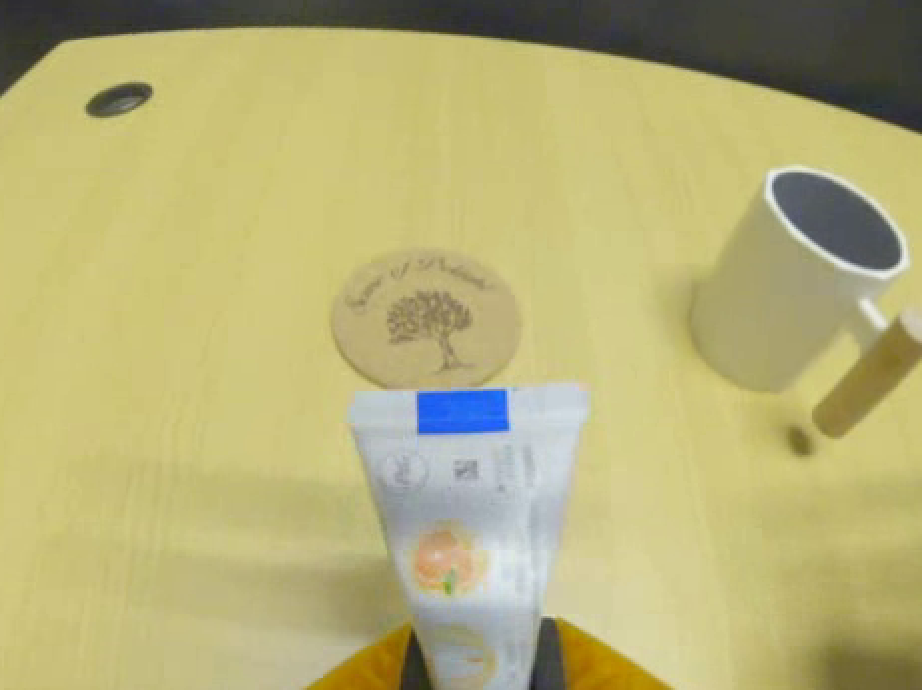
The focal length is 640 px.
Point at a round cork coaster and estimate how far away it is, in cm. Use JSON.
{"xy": [426, 310], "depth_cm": 36.7}
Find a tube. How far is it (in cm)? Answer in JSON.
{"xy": [460, 449], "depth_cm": 9.4}
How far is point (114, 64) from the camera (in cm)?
53.5
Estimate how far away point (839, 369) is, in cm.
37.9
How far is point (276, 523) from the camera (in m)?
0.275
